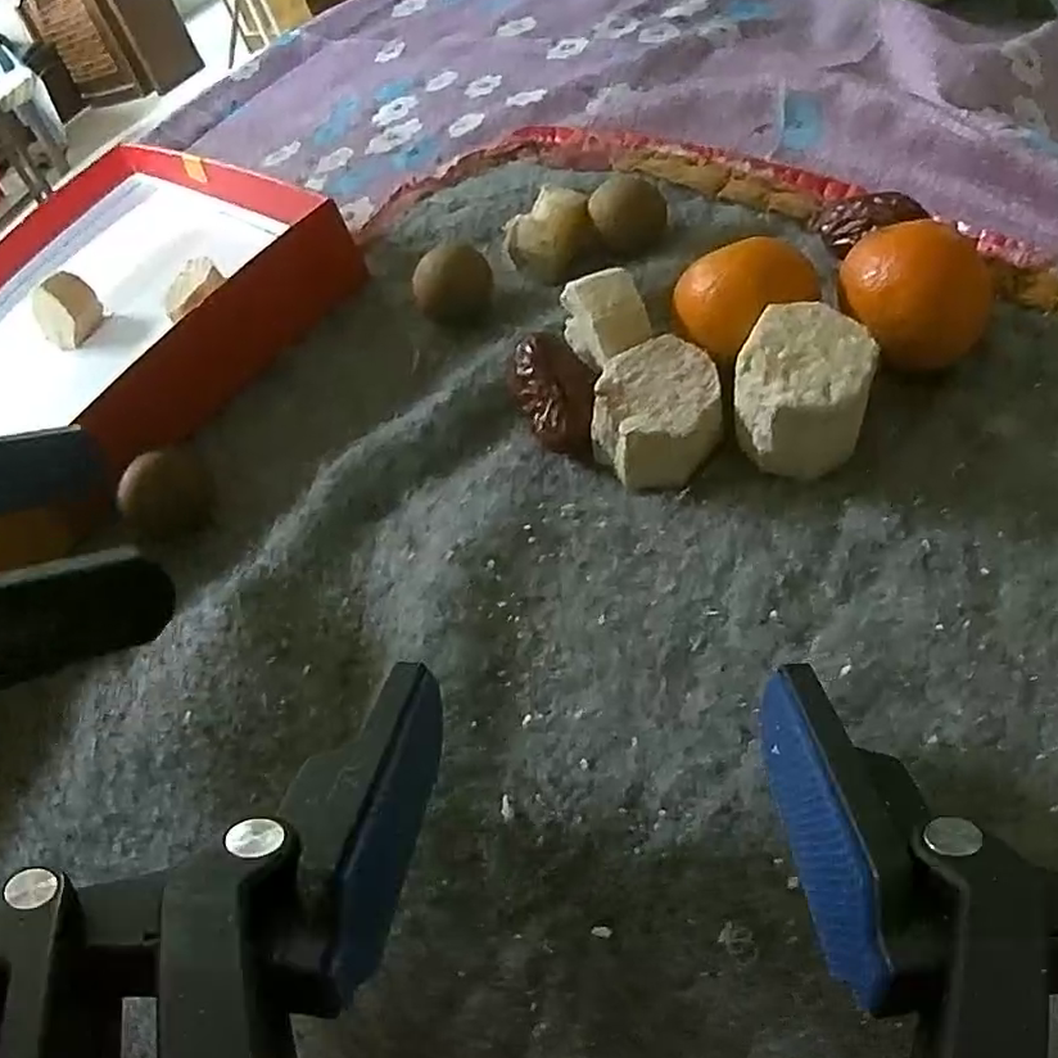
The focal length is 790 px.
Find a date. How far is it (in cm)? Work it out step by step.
Pixel: (550, 380)
Edge pixels: (550, 333), (550, 451)
Span in the image = 451 - 333 = 118 px
True span ≈ 2.8 cm
Depth = focal length · true span / span in the image = 790 · 2.8 / 118 = 18.7 cm
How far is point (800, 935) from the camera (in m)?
0.110
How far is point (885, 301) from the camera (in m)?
0.151
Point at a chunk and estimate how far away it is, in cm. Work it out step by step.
Pixel: (806, 364)
Edge pixels: (777, 474), (821, 305)
Span in the image = √((821 - 777)² + (474 - 305)²) = 175 px
True span ≈ 3.5 cm
Depth = focal length · true span / span in the image = 790 · 3.5 / 175 = 15.8 cm
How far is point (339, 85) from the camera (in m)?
0.375
